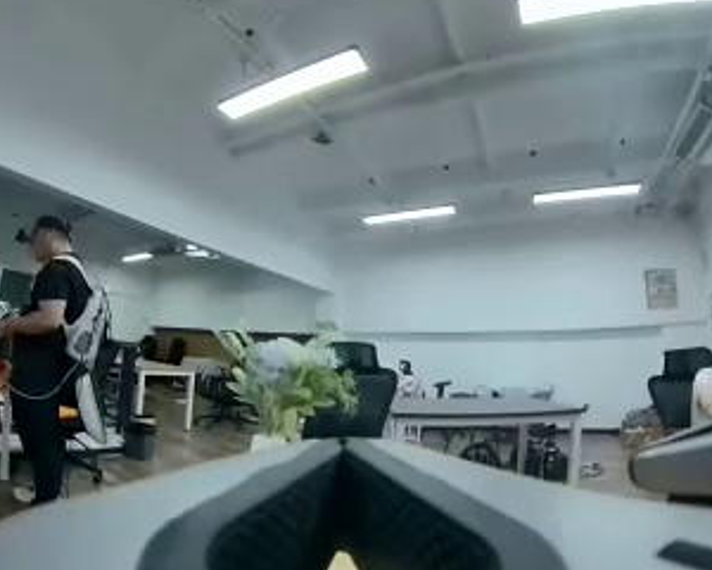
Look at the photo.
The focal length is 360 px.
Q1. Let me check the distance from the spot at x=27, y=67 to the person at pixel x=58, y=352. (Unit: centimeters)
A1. 235.8 cm

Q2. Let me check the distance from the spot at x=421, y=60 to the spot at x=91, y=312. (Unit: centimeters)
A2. 303.8 cm

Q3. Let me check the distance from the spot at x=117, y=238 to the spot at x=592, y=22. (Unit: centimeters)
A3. 652.7 cm

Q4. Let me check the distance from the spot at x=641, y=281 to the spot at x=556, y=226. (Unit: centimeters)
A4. 135.5 cm

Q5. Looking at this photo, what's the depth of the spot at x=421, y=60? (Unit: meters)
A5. 2.728 m

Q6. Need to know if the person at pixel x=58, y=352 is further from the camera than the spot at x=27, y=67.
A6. No

